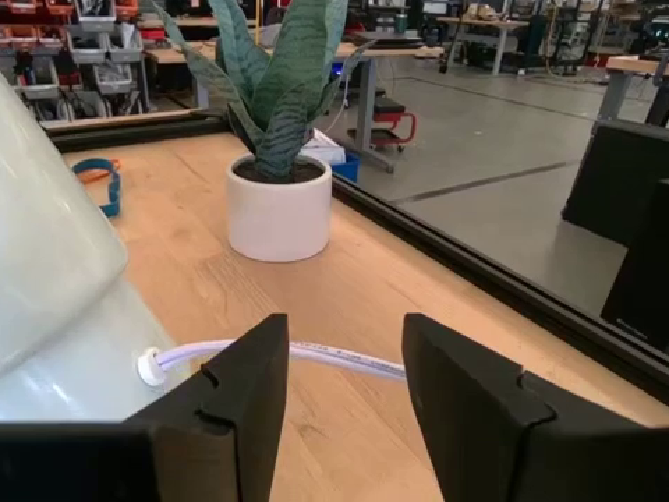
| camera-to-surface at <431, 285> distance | 38.3 centimeters |
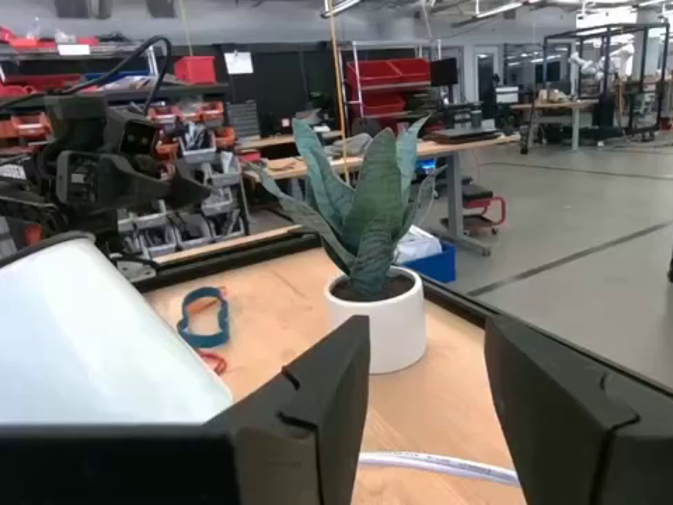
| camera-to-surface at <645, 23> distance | 475.5 centimeters |
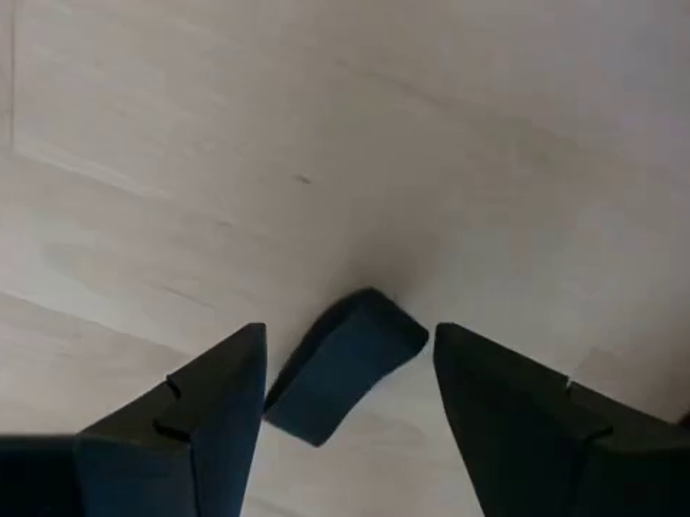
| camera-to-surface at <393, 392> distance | 14.7 centimeters |
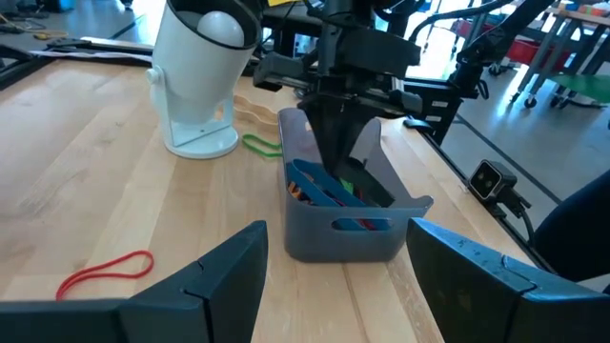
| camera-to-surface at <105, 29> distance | 359.0 centimeters |
